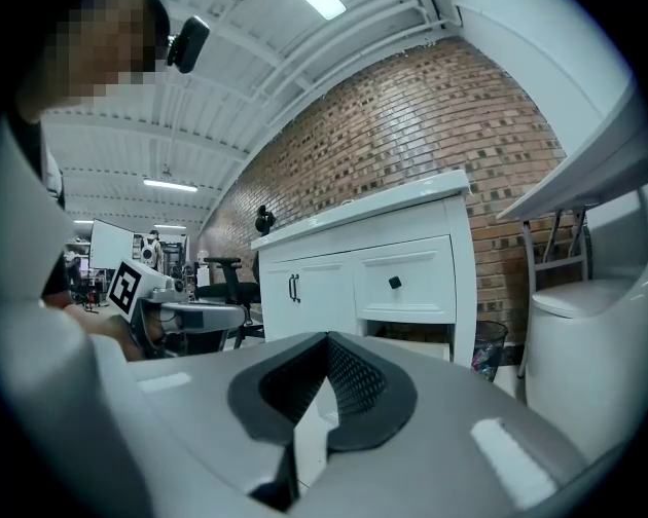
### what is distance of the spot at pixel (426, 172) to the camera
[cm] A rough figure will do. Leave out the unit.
67

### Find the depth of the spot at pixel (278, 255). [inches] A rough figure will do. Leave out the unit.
30

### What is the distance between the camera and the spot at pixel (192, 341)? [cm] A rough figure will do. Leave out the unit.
15

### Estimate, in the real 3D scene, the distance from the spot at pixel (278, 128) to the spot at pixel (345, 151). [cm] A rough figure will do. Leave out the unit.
132

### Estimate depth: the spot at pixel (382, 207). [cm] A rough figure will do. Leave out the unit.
39

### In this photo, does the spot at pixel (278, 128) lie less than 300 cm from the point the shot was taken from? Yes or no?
Yes.

